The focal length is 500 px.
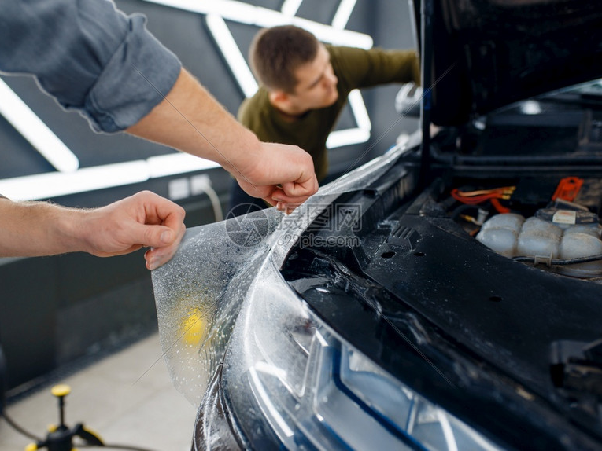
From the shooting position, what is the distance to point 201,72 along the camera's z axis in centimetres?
315

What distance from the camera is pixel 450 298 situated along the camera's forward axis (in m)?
0.71

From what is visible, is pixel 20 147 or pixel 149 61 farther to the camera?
pixel 20 147

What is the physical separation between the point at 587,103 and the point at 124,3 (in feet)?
6.71

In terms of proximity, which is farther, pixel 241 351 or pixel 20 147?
pixel 20 147

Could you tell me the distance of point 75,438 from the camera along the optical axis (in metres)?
1.67

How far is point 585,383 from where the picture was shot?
21.0 inches

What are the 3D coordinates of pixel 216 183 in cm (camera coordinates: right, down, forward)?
(-52, -26, 308)

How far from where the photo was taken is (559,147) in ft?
4.54

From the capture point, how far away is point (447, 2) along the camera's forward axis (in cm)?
119

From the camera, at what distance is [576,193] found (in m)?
1.20

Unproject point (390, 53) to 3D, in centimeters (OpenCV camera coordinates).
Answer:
(39, -76, 220)

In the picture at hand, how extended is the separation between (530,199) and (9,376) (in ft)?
6.21

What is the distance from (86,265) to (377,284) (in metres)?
1.70

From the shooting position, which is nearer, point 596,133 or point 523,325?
point 523,325

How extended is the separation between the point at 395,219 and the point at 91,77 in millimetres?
659

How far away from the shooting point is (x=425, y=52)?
125 centimetres

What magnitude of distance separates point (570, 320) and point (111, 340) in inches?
81.7

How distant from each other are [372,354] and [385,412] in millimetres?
75

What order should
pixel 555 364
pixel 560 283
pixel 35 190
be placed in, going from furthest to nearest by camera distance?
pixel 35 190, pixel 560 283, pixel 555 364

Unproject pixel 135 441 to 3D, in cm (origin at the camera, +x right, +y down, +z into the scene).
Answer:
(-54, 71, 163)

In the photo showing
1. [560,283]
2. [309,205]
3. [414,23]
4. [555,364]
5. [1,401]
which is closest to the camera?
[555,364]

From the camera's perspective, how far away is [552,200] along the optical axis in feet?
3.93
